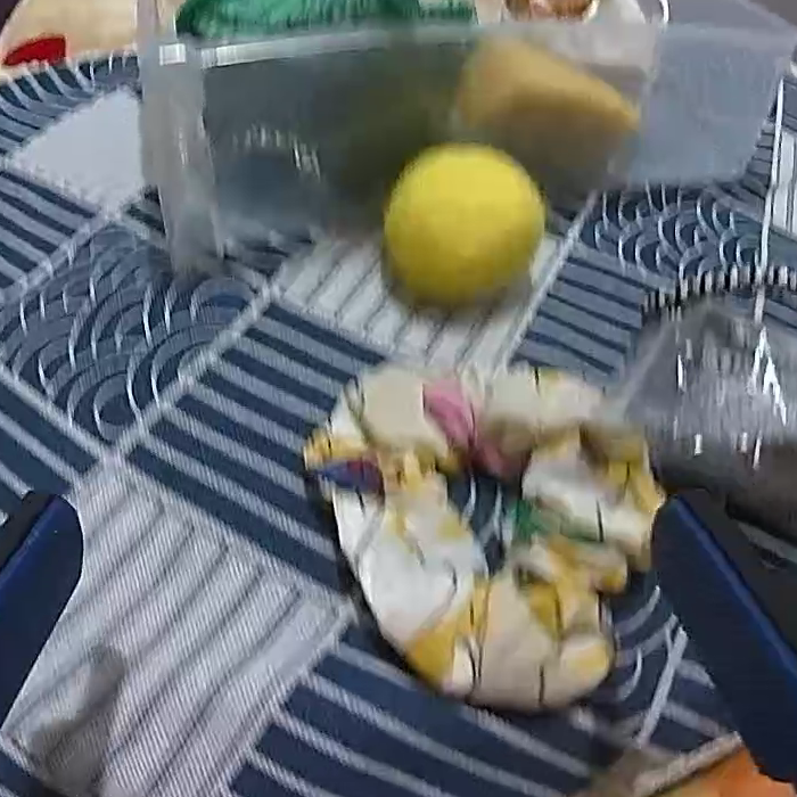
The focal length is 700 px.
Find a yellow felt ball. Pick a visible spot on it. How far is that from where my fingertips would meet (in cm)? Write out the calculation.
Where the fingertips would meet: at (367, 484), depth ≈ 13.1 cm
Yellow felt ball: at (466, 215), depth ≈ 19.8 cm
Forward = object depth − fingertip depth = 19.8 − 13.1 = 6.7 cm
Right of the fingertips ≈ 2.8 cm
Down from the fingertips ≈ -5.9 cm
Straight-line distance = √(forward² + right² + down²) = √(6.7² + 2.8² + (-5.9)²) = 9.4 cm
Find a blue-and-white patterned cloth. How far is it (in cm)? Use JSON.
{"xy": [212, 744], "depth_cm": 12.2}
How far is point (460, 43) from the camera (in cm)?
19.7
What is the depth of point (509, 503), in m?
0.167
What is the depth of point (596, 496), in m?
0.141
